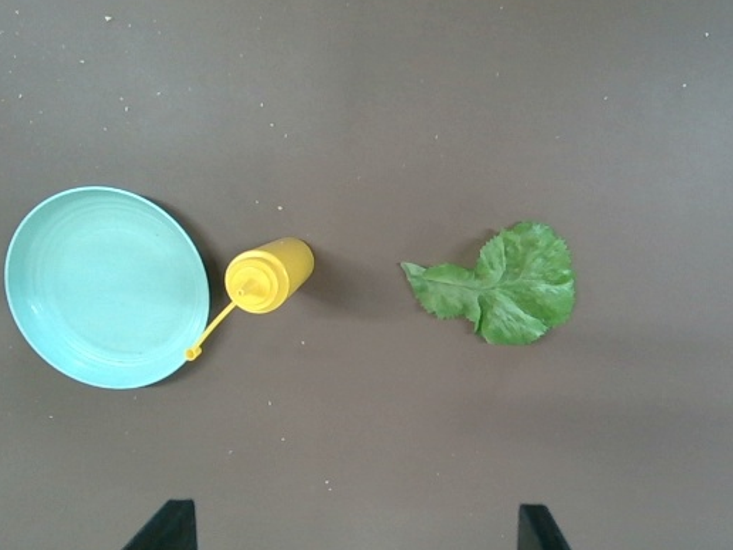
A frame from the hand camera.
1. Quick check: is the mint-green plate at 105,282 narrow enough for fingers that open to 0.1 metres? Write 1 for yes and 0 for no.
0
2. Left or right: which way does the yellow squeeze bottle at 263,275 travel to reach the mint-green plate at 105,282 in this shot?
left
